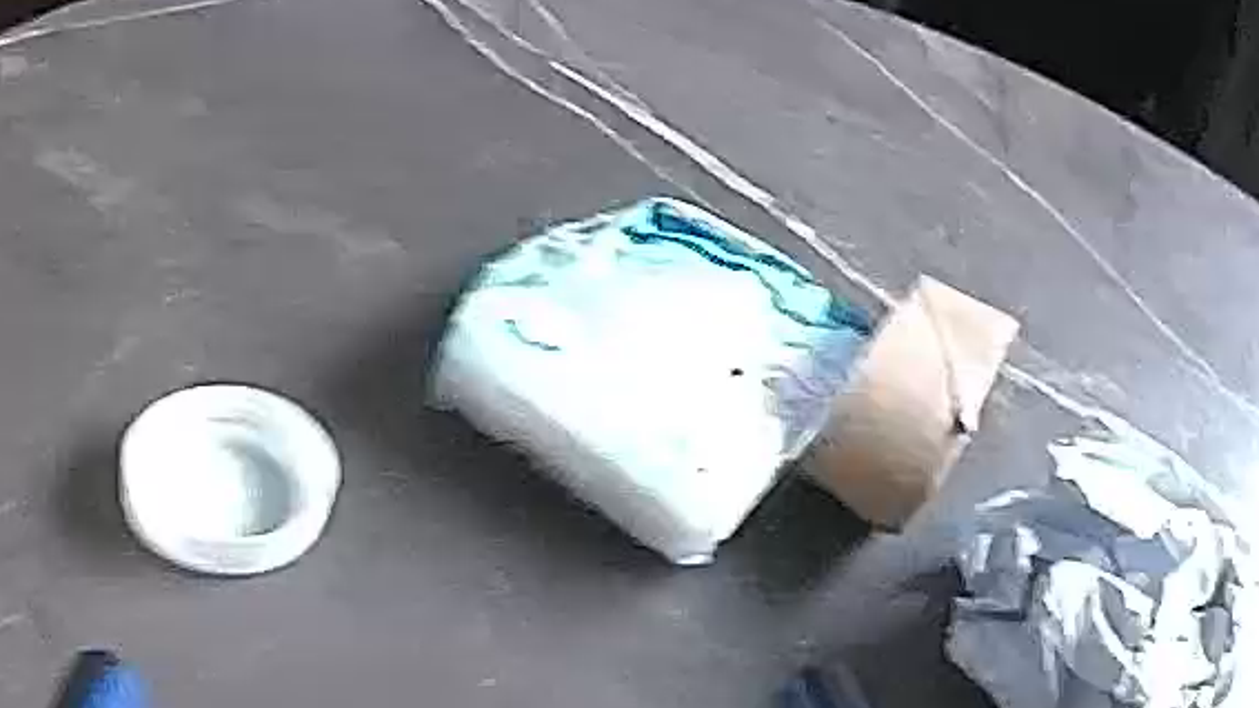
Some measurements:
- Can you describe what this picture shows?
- A dark grey tabletop with pale veins holds a round white lid-like object, a white and teal soft-looking package, a tan-brown item and a crumpled silvery wad, with blue gripper tips at the bottom edge.
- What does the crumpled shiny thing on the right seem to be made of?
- It seems to be made of metal foil, such as aluminium foil.
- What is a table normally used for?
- A table is normally used for putting things on, such as for eating or working.
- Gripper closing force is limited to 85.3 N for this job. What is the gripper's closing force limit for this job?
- The closing force limit is 85.3 N.
- How wide does the hand have to open to take the cap at (229, 480)? No need to be exact.
- 34 mm
